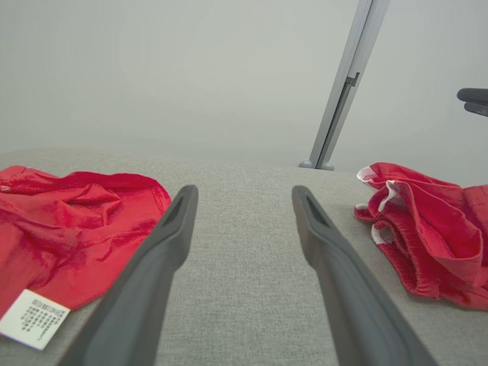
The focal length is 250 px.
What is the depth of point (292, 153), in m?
0.74
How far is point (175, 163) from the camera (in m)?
0.38
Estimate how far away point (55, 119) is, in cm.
64.4
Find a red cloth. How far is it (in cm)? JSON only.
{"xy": [463, 257], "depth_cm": 20.6}
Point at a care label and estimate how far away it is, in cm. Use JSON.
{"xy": [32, 319], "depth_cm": 15.2}
